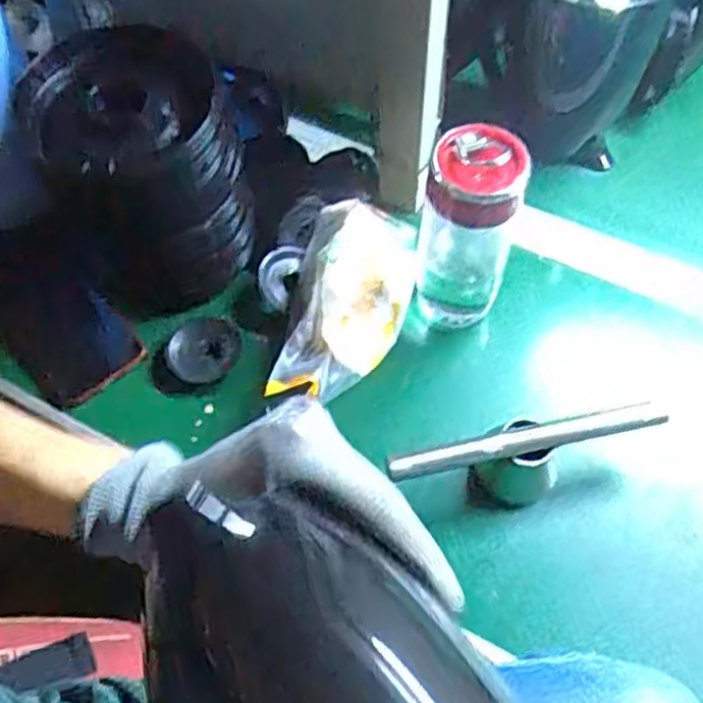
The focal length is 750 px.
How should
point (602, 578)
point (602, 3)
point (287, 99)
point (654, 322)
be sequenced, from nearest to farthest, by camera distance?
point (602, 578) → point (602, 3) → point (287, 99) → point (654, 322)

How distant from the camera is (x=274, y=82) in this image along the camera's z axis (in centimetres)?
66.8

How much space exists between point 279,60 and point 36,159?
8.60 inches

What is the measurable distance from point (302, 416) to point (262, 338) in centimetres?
34.3

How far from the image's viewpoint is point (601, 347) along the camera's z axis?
0.879 meters

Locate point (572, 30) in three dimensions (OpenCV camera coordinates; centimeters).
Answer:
(19.1, -27.8, 64.8)

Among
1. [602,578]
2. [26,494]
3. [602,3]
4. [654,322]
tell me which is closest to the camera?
[26,494]

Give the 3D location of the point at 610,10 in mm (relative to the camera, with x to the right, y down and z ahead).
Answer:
(209, -274, 604)

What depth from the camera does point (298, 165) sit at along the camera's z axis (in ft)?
2.446

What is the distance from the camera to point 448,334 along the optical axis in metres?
0.646

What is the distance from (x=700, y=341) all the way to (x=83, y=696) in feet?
2.361

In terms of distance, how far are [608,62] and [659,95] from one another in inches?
3.76

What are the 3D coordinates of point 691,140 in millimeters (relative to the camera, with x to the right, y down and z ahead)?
(337, -210, 745)

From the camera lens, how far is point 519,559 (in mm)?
542

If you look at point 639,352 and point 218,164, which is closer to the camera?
point 218,164

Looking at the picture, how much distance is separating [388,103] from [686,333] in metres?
0.431

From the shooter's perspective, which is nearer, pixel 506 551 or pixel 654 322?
pixel 506 551

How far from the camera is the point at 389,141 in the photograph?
730 millimetres

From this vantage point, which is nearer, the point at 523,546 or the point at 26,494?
the point at 26,494

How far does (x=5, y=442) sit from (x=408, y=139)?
0.530m

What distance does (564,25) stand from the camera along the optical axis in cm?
64.8

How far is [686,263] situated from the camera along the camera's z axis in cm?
80.9

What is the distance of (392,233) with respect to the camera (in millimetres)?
650
